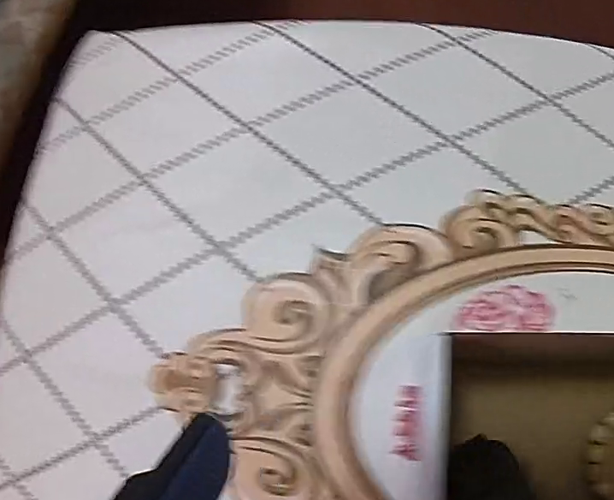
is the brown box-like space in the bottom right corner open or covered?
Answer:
it's open
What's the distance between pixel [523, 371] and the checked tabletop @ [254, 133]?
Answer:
18.3 centimetres
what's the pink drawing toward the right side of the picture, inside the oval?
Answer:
it's a pink flower design.
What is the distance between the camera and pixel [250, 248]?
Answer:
25.8 centimetres
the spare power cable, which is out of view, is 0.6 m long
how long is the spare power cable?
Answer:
the spare power cable is 0.6 m long.
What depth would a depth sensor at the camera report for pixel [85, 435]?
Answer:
24.1 centimetres
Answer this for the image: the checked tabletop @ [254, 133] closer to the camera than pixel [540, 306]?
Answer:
No
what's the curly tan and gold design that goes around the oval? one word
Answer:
frame
